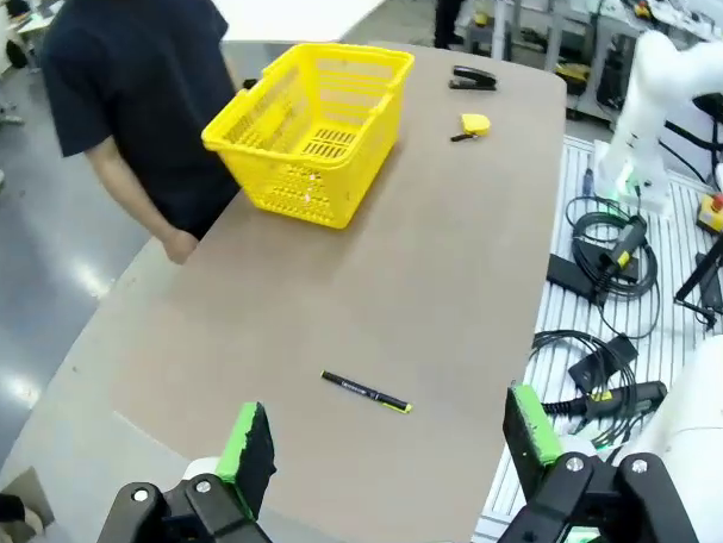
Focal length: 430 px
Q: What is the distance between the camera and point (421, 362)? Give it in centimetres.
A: 60.2 cm
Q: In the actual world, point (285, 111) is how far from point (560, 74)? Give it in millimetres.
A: 2258 mm
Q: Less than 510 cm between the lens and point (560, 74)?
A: Yes
